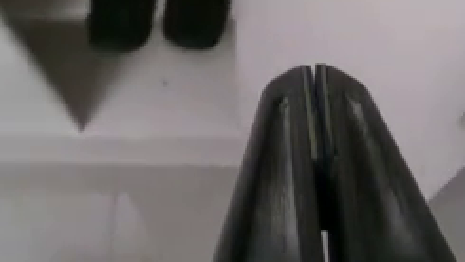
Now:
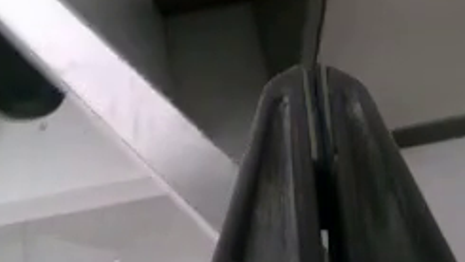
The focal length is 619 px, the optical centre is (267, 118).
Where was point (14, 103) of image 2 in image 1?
[180, 36]
